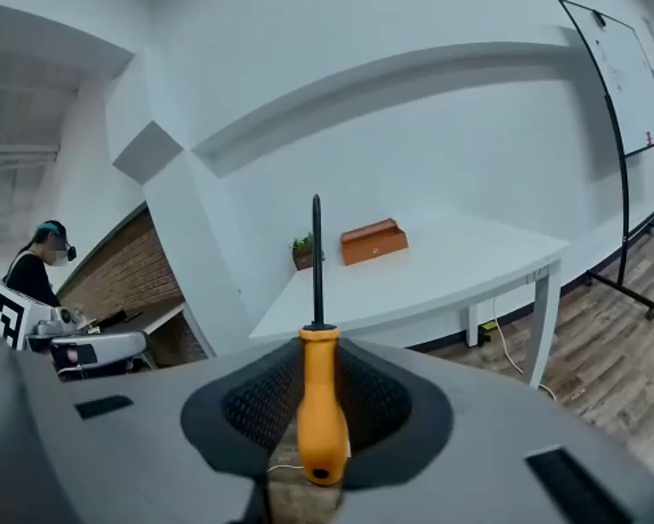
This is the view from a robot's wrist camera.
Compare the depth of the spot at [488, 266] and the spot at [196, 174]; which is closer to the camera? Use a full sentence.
Between the spot at [196, 174] and the spot at [488, 266], the nearer to the camera turns out to be the spot at [488, 266].
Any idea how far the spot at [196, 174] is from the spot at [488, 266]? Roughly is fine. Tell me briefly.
Straight-line distance, the spot at [196, 174] to the spot at [488, 266]: 121cm.
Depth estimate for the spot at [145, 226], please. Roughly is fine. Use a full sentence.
Relative to the camera, the spot at [145, 226] sits at a depth of 118cm.
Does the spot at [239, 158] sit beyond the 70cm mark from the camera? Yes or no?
Yes.
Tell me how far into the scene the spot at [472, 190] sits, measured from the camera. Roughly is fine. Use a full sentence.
The distance from the camera to the spot at [472, 190] is 86cm.
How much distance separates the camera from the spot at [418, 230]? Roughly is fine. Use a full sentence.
In camera coordinates, the spot at [418, 230] has a depth of 87cm.
